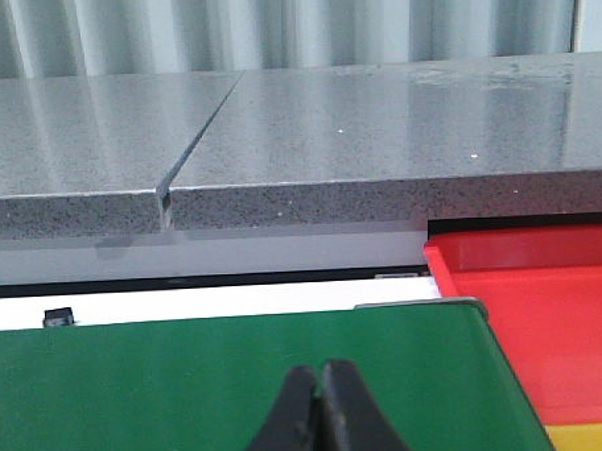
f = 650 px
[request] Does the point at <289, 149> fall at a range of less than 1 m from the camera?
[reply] Yes.
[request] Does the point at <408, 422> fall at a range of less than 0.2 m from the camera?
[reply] No.
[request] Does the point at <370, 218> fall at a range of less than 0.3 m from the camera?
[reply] No.
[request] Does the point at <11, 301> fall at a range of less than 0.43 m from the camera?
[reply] No.
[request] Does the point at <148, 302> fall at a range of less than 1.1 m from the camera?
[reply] Yes.
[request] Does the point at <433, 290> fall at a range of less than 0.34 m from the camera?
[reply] No.
